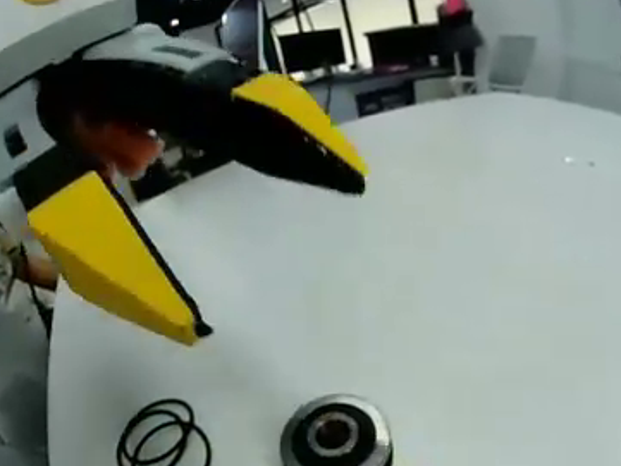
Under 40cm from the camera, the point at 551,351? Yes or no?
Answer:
yes
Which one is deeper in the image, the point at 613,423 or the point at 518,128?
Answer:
the point at 518,128
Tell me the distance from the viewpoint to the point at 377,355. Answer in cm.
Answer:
17.1cm
